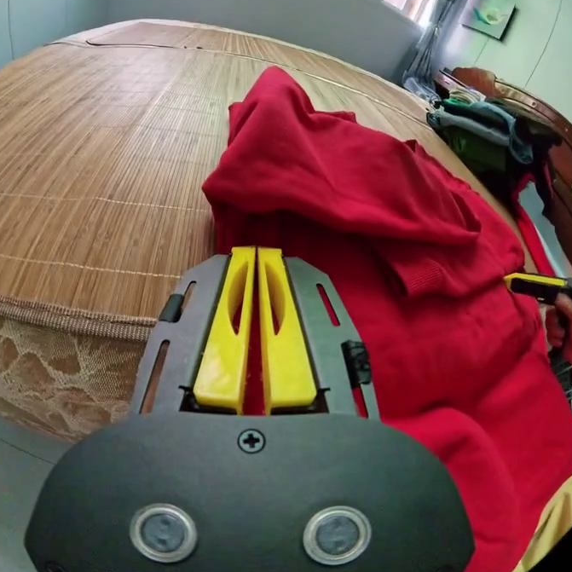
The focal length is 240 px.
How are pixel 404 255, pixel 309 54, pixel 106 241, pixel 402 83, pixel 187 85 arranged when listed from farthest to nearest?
pixel 402 83
pixel 309 54
pixel 187 85
pixel 404 255
pixel 106 241

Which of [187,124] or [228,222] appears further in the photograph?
[187,124]

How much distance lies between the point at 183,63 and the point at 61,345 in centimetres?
66.3

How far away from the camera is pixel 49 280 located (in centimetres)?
12.5

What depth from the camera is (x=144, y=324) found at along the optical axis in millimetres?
144

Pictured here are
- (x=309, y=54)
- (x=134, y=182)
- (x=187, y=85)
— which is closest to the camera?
(x=134, y=182)

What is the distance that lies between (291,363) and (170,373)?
3.7 centimetres

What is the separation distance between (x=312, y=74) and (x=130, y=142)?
760 millimetres

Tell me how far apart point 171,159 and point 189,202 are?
0.074 m

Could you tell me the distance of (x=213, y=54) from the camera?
1.605 ft

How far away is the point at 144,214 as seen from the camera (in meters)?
0.182

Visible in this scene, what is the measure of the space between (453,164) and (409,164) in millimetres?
673

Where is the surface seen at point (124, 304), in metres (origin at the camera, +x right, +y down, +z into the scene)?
(-0.111, 0.016, 0.144)

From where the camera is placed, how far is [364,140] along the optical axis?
0.249 metres

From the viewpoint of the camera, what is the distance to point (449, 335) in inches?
9.44

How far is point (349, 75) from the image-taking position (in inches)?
34.62

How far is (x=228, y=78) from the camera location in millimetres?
402

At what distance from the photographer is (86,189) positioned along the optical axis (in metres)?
0.168

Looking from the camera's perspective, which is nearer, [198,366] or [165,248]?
[198,366]

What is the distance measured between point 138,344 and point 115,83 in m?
0.498

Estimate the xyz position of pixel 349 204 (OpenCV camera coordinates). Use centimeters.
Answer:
(6.2, -7.6, 21.7)

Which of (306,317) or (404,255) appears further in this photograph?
(404,255)

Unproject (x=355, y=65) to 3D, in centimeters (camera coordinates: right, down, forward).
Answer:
(79.5, -212.2, 170.5)
